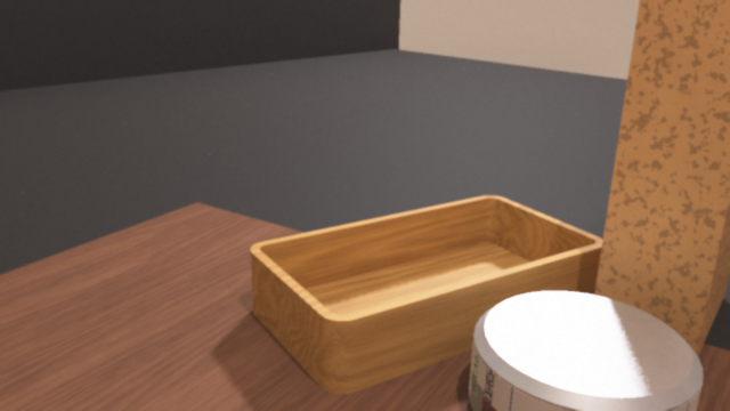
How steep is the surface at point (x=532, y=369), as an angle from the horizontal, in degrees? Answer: 1°
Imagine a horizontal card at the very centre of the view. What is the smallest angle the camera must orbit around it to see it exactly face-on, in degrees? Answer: 70°
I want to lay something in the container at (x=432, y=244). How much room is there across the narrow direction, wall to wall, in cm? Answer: 8.2 cm
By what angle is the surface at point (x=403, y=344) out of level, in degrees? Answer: 90°
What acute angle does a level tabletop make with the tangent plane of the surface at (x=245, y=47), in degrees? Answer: 90°
